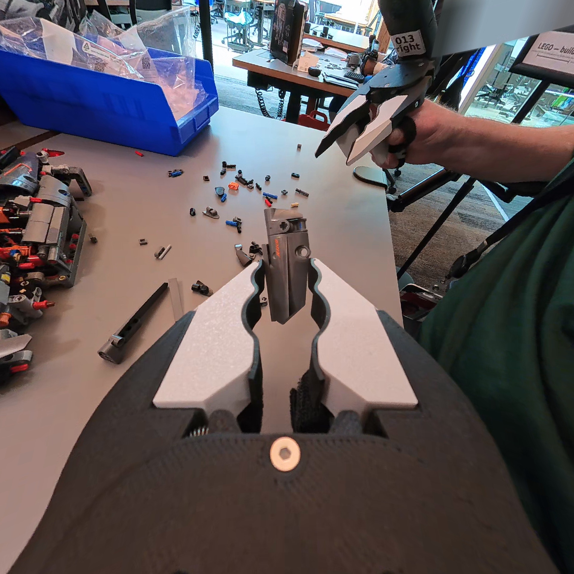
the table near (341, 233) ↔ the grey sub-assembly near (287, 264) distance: 0.240 m.
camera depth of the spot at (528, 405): 0.161 m.
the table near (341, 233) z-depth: 0.358 m.
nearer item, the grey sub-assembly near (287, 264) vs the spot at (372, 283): The grey sub-assembly near (287, 264).
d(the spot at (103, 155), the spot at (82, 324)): 0.326 m.
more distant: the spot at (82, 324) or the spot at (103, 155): The spot at (103, 155).
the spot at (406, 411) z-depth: 0.061 m.
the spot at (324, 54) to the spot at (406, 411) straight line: 2.738 m.
